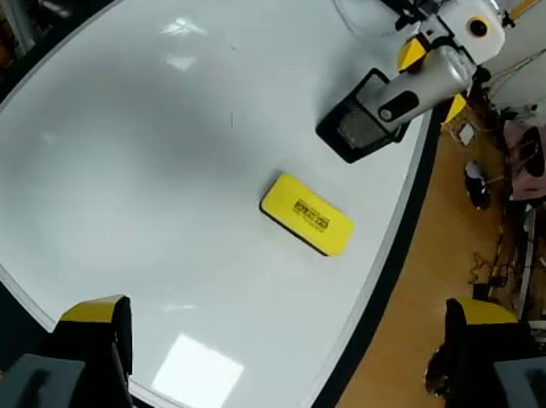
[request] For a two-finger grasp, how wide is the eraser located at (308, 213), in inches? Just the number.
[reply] 2.1
